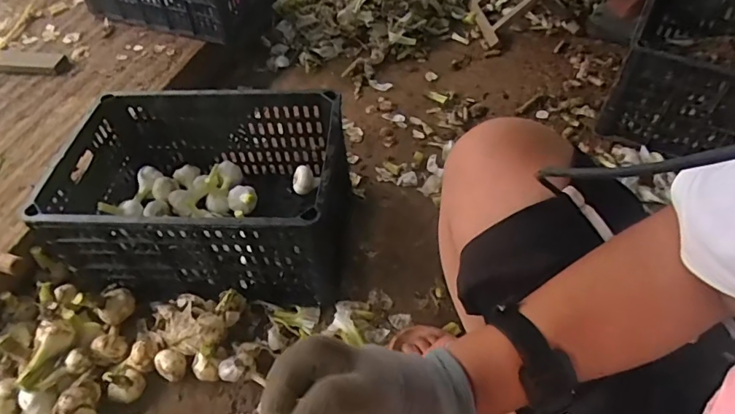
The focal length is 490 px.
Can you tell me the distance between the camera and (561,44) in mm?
1330

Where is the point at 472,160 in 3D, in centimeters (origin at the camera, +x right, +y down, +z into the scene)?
(9.5, -4.2, 43.9)

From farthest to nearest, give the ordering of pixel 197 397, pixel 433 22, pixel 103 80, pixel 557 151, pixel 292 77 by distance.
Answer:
1. pixel 433 22
2. pixel 292 77
3. pixel 103 80
4. pixel 197 397
5. pixel 557 151

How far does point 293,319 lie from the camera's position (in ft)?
2.676

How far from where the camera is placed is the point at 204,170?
100.0 centimetres

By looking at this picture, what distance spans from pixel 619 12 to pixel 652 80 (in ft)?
1.322

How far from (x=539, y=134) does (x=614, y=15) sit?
1102 millimetres

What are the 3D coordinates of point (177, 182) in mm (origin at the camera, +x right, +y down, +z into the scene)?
(-373, -48, 955)

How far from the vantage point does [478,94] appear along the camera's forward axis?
1.201 m

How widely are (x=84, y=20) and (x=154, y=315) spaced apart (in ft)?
3.059

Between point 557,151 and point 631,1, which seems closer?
point 557,151

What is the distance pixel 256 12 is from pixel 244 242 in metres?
0.817

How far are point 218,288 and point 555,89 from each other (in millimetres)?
928

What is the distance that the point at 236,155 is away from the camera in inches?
37.86

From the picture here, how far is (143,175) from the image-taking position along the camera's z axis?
0.964m

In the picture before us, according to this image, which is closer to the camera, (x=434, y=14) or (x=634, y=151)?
(x=634, y=151)

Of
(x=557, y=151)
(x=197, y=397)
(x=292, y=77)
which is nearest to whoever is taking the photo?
(x=557, y=151)

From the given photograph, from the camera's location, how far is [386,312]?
82.7 cm

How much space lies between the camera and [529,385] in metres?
0.333

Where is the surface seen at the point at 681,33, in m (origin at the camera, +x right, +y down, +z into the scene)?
(0.735, -0.406, 1.138)

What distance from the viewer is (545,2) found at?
54.94 inches

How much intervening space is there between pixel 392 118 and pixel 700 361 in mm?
869
